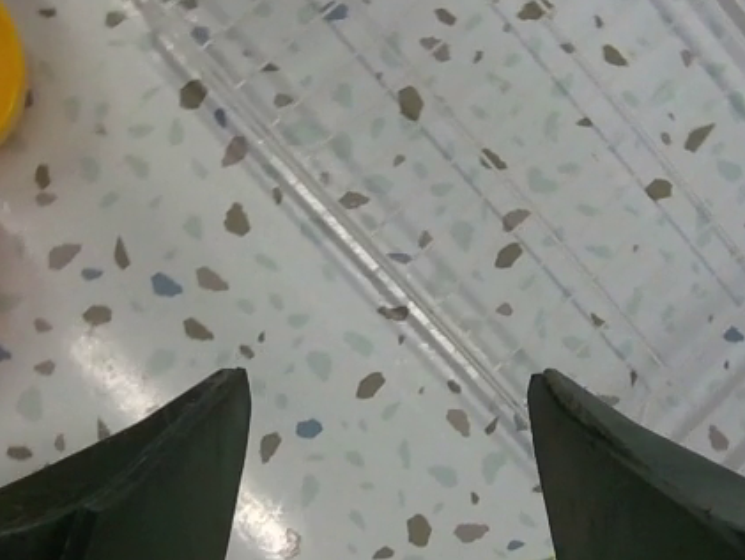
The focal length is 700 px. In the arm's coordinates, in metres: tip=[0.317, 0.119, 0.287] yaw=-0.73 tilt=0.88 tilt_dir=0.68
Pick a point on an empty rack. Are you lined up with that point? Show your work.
Empty rack: at (574, 128)
Going straight down, the gripper lands at: (307, 320)
Error right in the image ≈ 0.171 m
Error up in the image ≈ 0.122 m
Image right, in the arm's axes = (cos(yaw), sin(yaw)) = (cos(-0.73), sin(-0.73)) = (0.745, -0.667)
Image up, in the arm's axes = (-sin(yaw), cos(yaw)) = (0.667, 0.745)
Move = error right · image right + error up · image up = 0.171 · (0.745, -0.667) + 0.122 · (0.667, 0.745) = (0.209, -0.023) m
Target = tip + move = (0.317, 0.119) + (0.209, -0.023) = (0.526, 0.096) m
Length of the move = √(0.209² + (-0.023)²) = 0.210 m
Lined up (within 0.02 m)? 0.210 ≥ 0.02, so no
